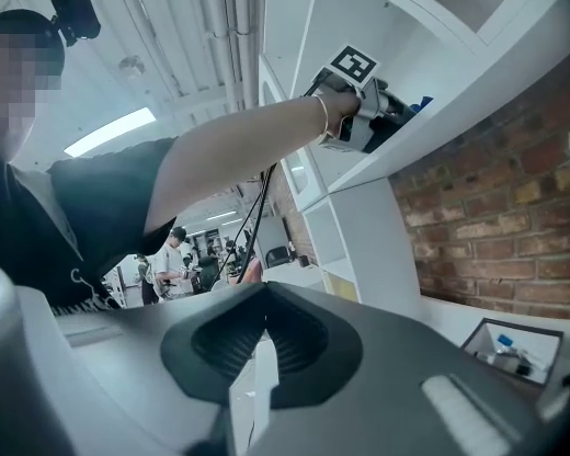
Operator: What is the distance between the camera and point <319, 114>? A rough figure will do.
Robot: 20 cm
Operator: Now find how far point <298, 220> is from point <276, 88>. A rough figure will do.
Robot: 165 cm
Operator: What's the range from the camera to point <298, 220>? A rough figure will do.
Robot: 205 cm
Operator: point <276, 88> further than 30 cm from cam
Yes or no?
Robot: Yes
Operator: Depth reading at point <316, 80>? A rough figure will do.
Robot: 20 cm
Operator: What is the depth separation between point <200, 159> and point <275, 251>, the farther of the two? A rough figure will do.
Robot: 258 cm
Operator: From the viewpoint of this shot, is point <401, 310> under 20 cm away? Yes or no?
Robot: No
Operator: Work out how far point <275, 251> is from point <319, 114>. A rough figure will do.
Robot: 261 cm
